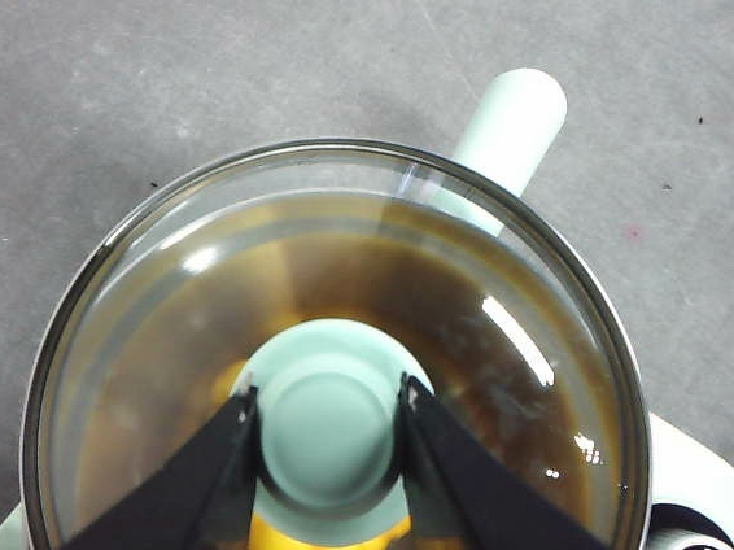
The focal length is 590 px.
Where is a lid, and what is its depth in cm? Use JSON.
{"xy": [354, 234], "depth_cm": 17.1}
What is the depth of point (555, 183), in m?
0.34
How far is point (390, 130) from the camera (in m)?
0.35
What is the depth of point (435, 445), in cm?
9.3
